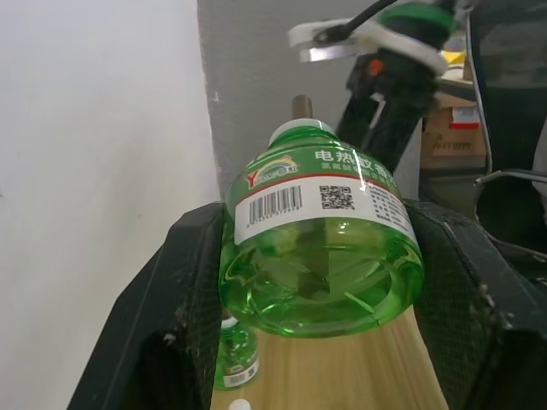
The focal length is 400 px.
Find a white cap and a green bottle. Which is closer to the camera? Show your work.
White cap: pixel (302, 122), depth ≈ 11.4 cm
Green bottle: pixel (322, 256), depth ≈ 7.2 cm
Depths: 7.2 < 11.4
Answer: green bottle
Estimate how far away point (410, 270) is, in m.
0.076
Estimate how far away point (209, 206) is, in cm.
8.9
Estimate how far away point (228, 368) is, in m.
0.280
